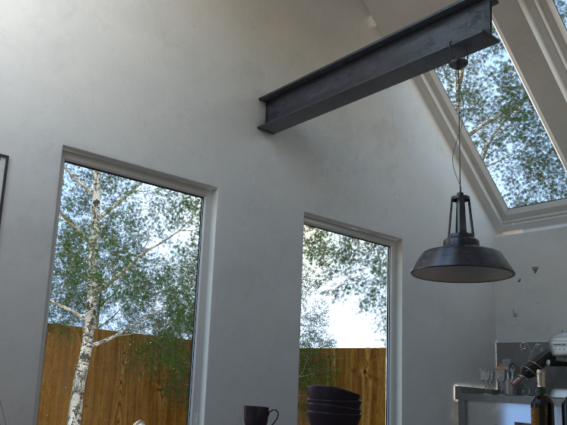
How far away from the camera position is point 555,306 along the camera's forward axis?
5282mm

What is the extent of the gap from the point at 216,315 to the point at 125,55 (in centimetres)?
154

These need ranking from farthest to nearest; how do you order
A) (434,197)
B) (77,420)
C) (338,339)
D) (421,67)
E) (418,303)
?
(434,197) > (418,303) > (338,339) > (421,67) > (77,420)

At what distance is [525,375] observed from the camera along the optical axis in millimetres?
4931

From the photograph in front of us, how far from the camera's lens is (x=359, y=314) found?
184 inches

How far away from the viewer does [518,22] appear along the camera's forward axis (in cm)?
466

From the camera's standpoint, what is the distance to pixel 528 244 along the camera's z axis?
18.2ft

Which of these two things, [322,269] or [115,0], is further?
[322,269]

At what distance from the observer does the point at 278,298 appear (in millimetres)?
4110

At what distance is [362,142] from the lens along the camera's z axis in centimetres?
489

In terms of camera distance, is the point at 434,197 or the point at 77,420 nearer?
the point at 77,420

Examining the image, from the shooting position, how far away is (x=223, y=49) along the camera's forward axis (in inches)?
164

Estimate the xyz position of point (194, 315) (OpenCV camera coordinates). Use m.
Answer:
(-0.52, 0.59, 3.78)

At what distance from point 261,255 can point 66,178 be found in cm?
128

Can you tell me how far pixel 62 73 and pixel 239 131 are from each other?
3.79 feet

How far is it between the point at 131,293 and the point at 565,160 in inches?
131

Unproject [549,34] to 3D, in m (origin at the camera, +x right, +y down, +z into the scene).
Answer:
(1.75, -1.16, 4.69)

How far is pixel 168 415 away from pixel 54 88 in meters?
1.84

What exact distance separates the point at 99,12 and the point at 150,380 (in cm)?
202

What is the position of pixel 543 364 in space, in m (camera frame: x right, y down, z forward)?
(1.84, 1.10, 4.94)

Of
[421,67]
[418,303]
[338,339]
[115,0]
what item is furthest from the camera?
[418,303]

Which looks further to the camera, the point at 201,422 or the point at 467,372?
the point at 467,372

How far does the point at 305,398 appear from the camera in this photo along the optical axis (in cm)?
421
